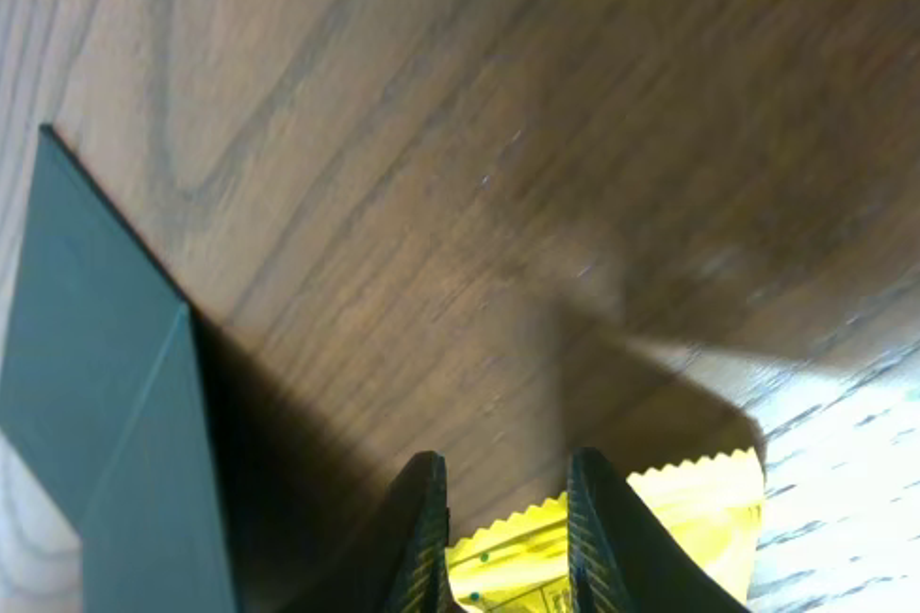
- distance left right from fingers to the yellow snack packet?
- 1.4 inches right or so.
- how far is the yellow snack packet in front of gripper along the direction its pointing
- 0.3 inches.
